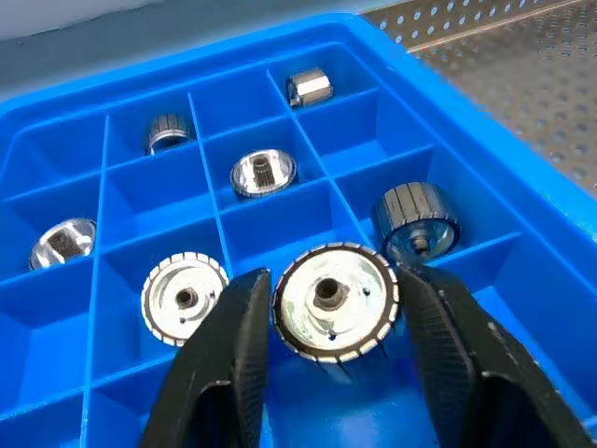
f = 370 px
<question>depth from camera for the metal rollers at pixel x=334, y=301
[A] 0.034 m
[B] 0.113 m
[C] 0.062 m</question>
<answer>[B] 0.113 m</answer>
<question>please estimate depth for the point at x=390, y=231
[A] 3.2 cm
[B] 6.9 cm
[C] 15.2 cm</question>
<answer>[C] 15.2 cm</answer>
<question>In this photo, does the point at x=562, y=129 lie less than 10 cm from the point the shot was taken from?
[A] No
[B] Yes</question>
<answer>[A] No</answer>
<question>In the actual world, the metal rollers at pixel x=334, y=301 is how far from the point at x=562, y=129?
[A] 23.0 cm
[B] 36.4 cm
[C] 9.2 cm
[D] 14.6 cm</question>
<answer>[A] 23.0 cm</answer>
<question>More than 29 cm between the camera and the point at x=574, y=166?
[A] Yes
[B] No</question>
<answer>[B] No</answer>
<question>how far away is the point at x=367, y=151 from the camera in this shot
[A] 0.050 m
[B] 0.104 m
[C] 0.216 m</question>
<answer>[C] 0.216 m</answer>
